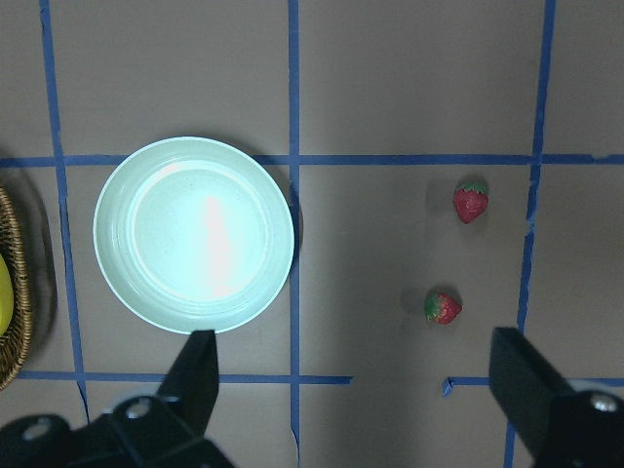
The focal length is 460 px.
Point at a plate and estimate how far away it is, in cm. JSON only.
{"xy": [193, 236], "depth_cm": 46.5}
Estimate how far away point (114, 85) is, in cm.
44.5
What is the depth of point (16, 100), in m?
0.450
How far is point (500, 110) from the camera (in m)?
0.440
